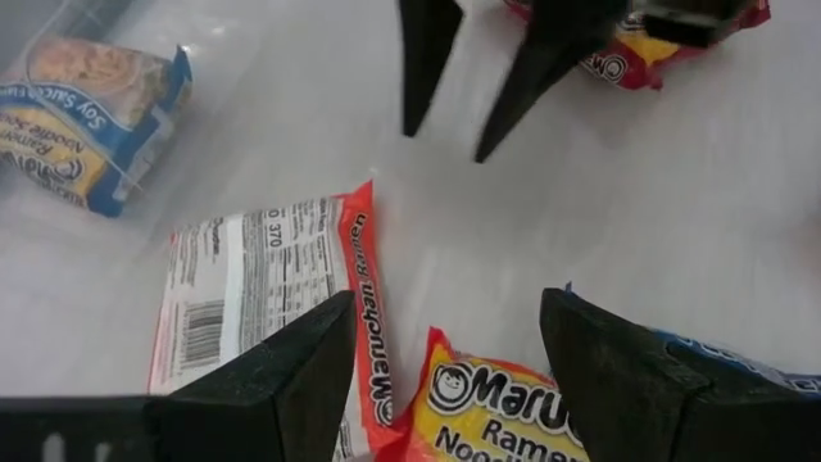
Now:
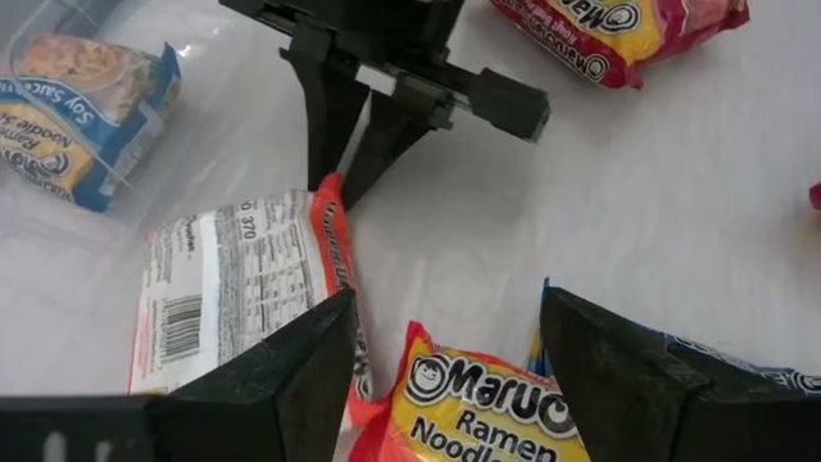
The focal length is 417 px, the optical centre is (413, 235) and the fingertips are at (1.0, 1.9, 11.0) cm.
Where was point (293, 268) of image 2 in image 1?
[318, 281]
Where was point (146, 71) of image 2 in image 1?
[159, 75]
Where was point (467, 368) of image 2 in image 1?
[491, 377]
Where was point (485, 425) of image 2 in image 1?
[512, 435]
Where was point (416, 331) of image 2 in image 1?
[436, 338]
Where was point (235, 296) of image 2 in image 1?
[257, 305]
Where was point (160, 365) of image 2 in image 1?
[180, 370]
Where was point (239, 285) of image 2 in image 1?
[262, 294]
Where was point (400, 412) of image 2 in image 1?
[424, 421]
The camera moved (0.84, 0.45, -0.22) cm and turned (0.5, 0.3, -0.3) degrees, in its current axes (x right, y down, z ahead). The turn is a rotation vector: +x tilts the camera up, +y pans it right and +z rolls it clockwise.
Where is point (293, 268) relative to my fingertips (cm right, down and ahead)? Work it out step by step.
Match in image 1: (318, 281)
Lens distortion: small, but the point shifts too little to triangulate reliably
Depth ≈ 19.8 cm
Right of the camera = (x - centre x) × depth / focal length = (293 - 413) × 19.8 / 417 = -5.7 cm
Down from the camera = (y - centre y) × depth / focal length = (268 - 235) × 19.8 / 417 = 1.6 cm
Offset = (right, down, depth) - fingertips = (-5.7, 1.6, 19.8) - (1.0, 1.9, 11.0) = (-6.7, -0.3, 8.8) cm
If I closed now, would that point be between the fingertips? no
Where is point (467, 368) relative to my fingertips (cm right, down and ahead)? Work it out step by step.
Match in image 1: (491, 377)
Lens distortion: small
With the camera's turn undone = (491, 377) rotated by (-0.5, -0.3, 0.3) degrees = (488, 381)
Shift in x = 488 - 467 = 21 px
Pixels from centre = 488 - 413 = 75 px
Depth = (focal length × move right - pixels from centre × move ahead) / shift = (417 × 0.84 - 75 × (-0.22)) / 21 = (350.28 - (-16.5)) / 21 = 366.78 / 21 = 17.5 cm
Right of the camera = (x - centre x) × depth / focal length = (467 - 413) × 17.5 / 417 = 2.3 cm
Down from the camera = (y - centre y) × depth / focal length = (368 - 235) × 17.5 / 417 = 5.6 cm
Offset = (right, down, depth) - fingertips = (2.3, 5.6, 17.5) - (1.0, 1.9, 11.0) = (1.3, 3.7, 6.5) cm
If I closed now, would that point be between the fingertips? no
